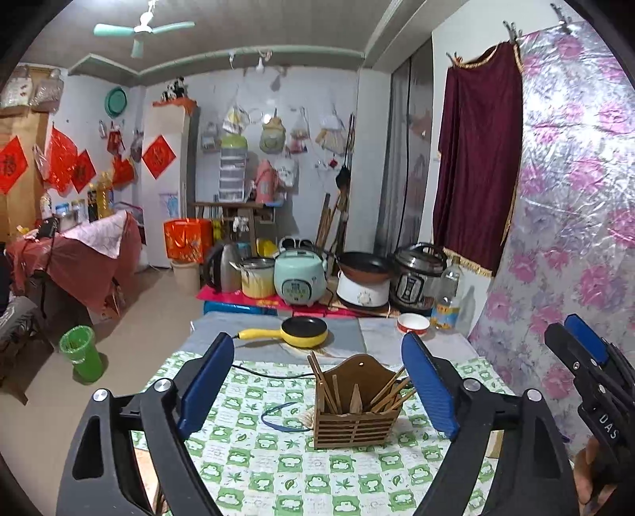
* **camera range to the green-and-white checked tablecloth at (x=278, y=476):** 306 mm
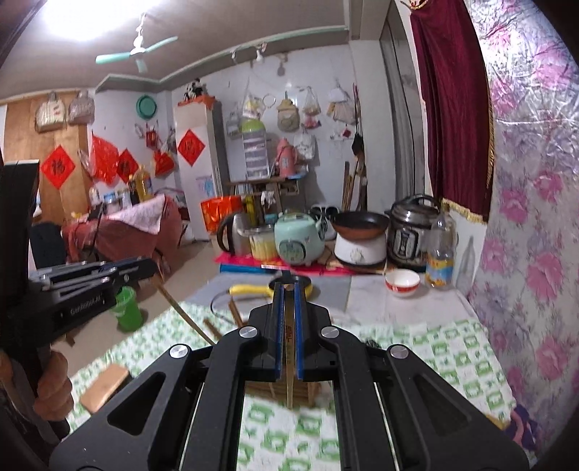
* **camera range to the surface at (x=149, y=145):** 2413 mm
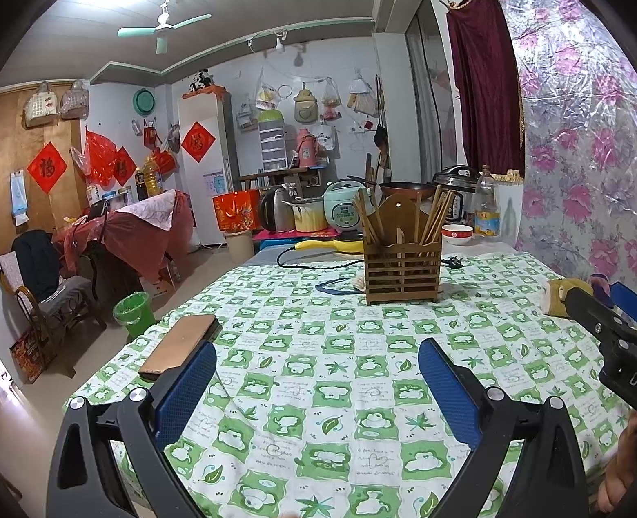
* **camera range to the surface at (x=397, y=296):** 458 mm
